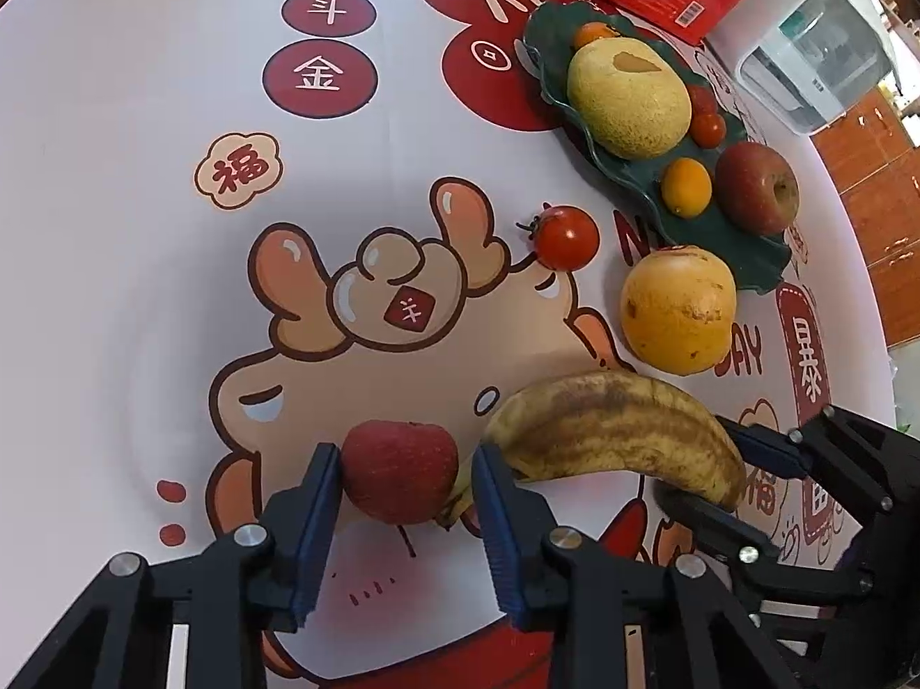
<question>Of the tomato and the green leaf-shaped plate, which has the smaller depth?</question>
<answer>the tomato</answer>
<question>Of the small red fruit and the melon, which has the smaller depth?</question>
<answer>the small red fruit</answer>
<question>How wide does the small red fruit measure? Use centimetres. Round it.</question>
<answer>about 3 cm</answer>
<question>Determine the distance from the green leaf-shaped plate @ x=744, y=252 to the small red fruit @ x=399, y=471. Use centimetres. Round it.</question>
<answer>about 27 cm</answer>
